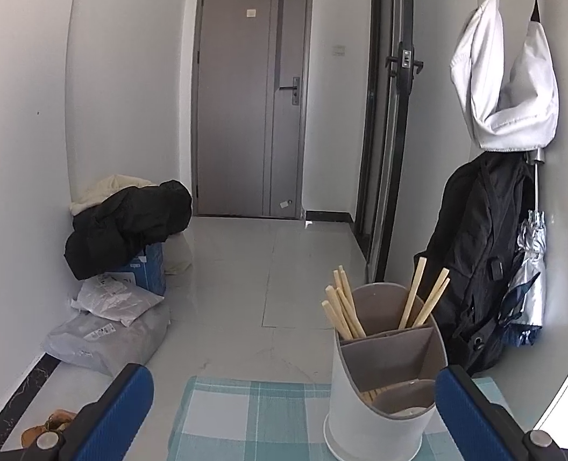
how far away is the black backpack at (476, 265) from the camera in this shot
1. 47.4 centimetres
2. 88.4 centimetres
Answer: 1
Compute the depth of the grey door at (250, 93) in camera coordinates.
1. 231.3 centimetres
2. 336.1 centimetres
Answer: 1
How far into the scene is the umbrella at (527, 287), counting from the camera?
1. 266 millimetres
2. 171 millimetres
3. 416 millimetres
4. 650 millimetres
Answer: 3
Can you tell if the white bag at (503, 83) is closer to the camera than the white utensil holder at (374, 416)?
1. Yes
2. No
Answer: 2
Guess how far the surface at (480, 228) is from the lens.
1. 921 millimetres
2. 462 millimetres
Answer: 2
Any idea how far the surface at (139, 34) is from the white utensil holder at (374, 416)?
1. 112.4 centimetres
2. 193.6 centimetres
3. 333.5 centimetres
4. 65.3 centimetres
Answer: 2
